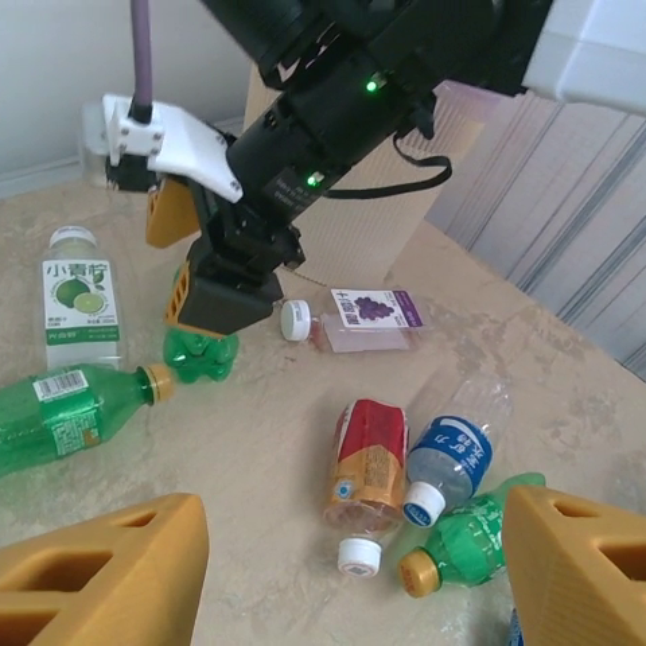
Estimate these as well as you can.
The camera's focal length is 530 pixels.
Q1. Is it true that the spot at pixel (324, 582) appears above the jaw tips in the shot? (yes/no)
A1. No

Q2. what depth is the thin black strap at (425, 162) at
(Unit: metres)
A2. 0.441 m

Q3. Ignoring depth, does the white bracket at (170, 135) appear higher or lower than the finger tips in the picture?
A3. Higher

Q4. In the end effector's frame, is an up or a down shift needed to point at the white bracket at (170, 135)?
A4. Up

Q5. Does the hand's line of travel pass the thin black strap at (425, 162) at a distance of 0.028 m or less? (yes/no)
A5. No

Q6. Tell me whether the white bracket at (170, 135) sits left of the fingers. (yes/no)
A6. Yes

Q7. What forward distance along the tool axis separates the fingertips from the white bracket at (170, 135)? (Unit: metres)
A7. 0.208 m

